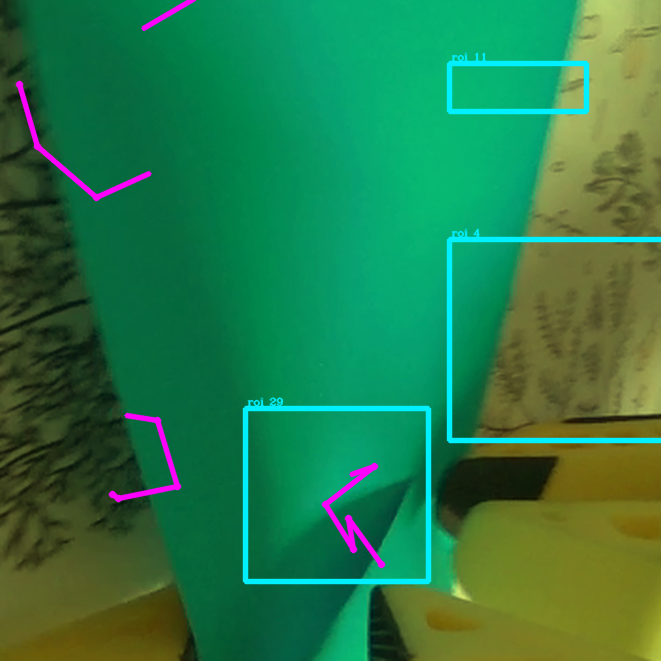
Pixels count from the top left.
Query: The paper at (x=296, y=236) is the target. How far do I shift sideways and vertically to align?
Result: left by 0.0cm / up by 4.3cm
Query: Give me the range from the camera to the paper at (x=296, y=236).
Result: 9.8cm
